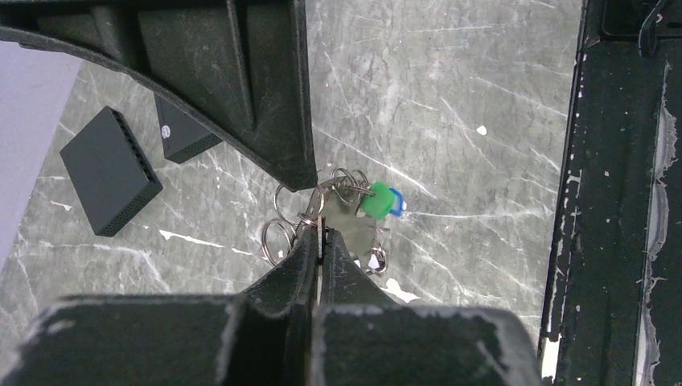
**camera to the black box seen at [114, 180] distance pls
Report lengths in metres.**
0.449 m.

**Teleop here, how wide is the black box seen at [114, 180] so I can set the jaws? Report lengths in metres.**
0.105 m.

